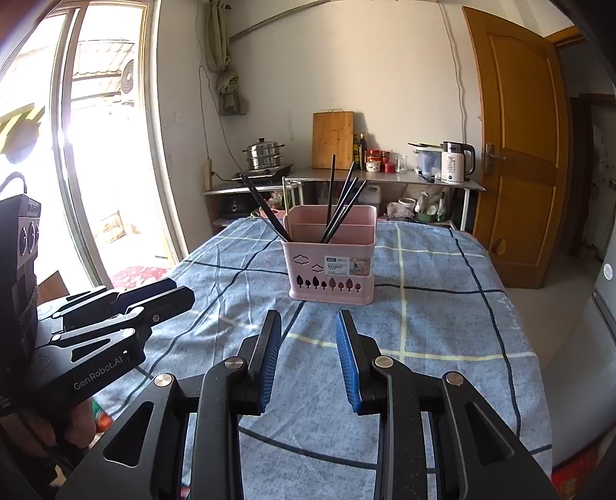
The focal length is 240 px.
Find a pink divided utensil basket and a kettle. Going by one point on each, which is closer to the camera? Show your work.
Pink divided utensil basket: pixel (334, 271), depth ≈ 37.1 cm
Kettle: pixel (454, 160), depth ≈ 101.4 cm
Compare the depths: 37.1 < 101.4
Closer: pink divided utensil basket
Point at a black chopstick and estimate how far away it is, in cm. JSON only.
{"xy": [347, 209], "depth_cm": 31.5}
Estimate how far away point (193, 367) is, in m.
0.284
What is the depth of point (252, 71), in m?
1.461
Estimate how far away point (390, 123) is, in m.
1.405
